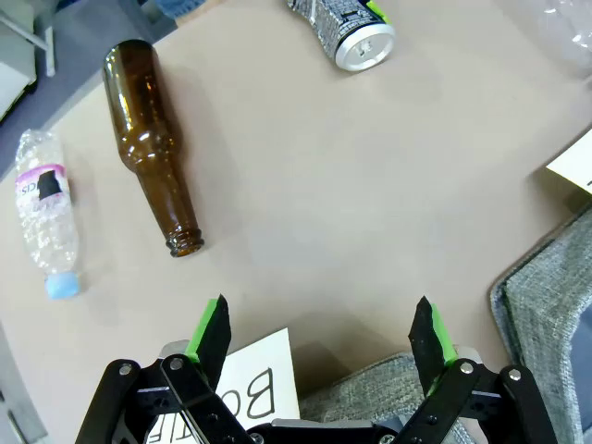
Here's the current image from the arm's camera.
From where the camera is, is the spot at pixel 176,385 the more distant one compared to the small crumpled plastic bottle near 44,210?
No
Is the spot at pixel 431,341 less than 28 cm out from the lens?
Yes
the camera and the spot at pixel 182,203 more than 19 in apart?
No
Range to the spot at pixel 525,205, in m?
Around 0.22 m.
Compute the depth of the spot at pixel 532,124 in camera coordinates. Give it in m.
The camera is 0.23 m from the spot at pixel 532,124.
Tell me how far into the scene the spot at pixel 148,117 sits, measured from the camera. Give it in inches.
9 in or so.
